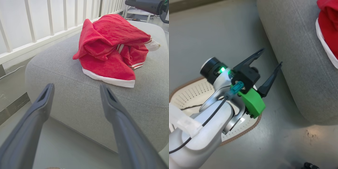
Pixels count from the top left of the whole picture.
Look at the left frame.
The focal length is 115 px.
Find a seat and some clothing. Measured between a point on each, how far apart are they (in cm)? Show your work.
Seat: at (87, 98), depth ≈ 34.2 cm
Clothing: at (110, 49), depth ≈ 31.0 cm
Difference in the image plane ≈ 15.1 cm
Depth difference = 34.2 − 31.0 = 3.2 cm
Total distance = √(difference in the image plane² + depth difference²) = √(15.1² + 3.2²) = 15.4 cm
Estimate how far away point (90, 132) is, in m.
0.406
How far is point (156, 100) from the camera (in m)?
0.287
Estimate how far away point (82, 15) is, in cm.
125.5
